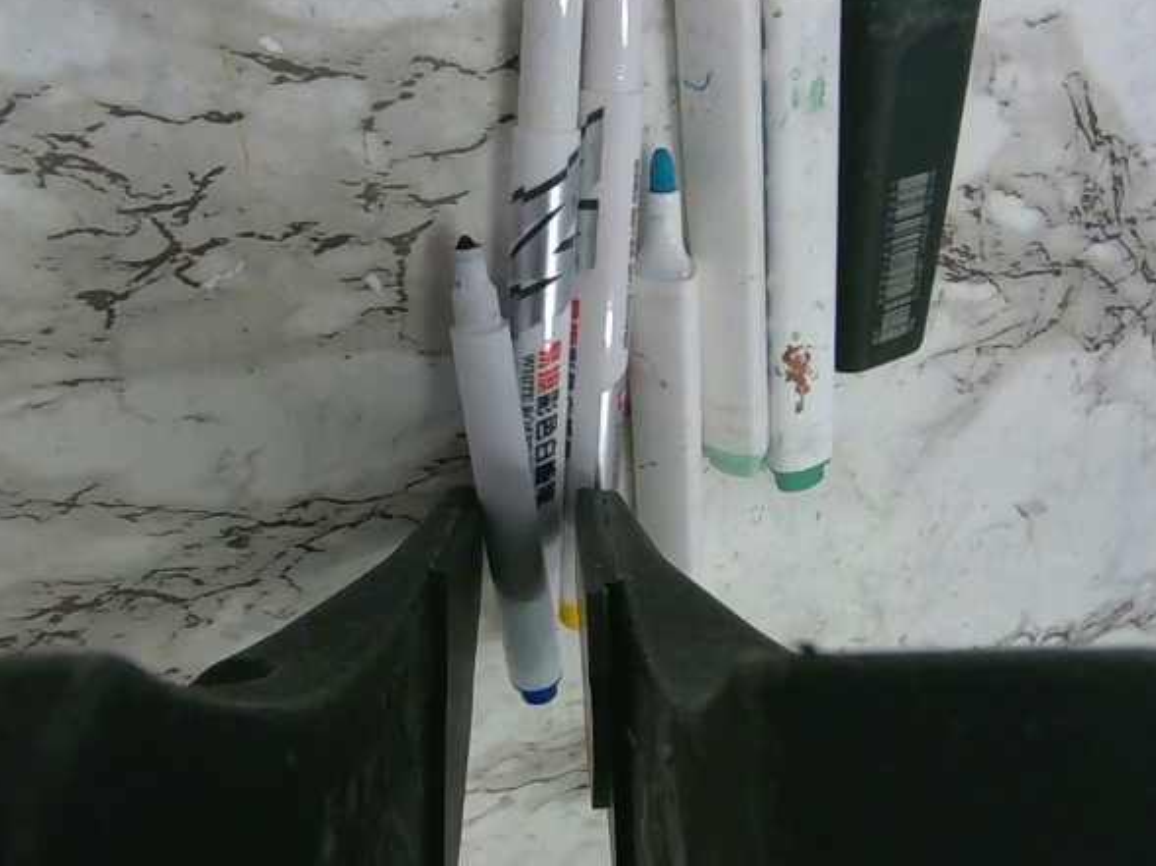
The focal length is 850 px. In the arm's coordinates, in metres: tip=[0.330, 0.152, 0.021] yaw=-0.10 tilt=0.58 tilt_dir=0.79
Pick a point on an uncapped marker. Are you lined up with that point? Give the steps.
Uncapped marker: pixel (489, 415)
Spot straight below the gripper: (532, 505)
Gap right in the image ≈ -0.008 m
Gap up in the image ≈ 0.021 m
Image right, in the arm's axes = (cos(yaw), sin(yaw)) = (cos(-0.10), sin(-0.10)) = (0.995, -0.100)
Image up, in the arm's axes = (-sin(yaw), cos(yaw)) = (0.100, 0.995)
Move = gap right × image right + gap up × image up = -0.008 × (0.995, -0.100) + 0.021 × (0.100, 0.995) = (-0.006, 0.022) m
Target = tip + move = (0.330, 0.152) + (-0.006, 0.022) = (0.324, 0.174) m
Length of the move = √((-0.006)² + 0.022²) = 0.023 m
Lined up (within 0.02 m)? 0.023 ≥ 0.02, so no
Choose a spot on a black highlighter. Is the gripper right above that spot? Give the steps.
Black highlighter: pixel (901, 140)
Spot straight below the gripper: (532, 505)
Gap right in the image ≈ 0.063 m
Gap up in the image ≈ 0.060 m
Image right, in the arm's axes = (cos(yaw), sin(yaw)) = (cos(-0.10), sin(-0.10)) = (0.995, -0.100)
Image up, in the arm's axes = (-sin(yaw), cos(yaw)) = (0.100, 0.995)
Move = gap right × image right + gap up × image up = 0.063 × (0.995, -0.100) + 0.060 × (0.100, 0.995) = (0.069, 0.053) m
Target = tip + move = (0.330, 0.152) + (0.069, 0.053) = (0.399, 0.205) m
Length of the move = √(0.069² + 0.053²) = 0.087 m
Lined up (within 0.02 m)? 0.087 ≥ 0.02, so no
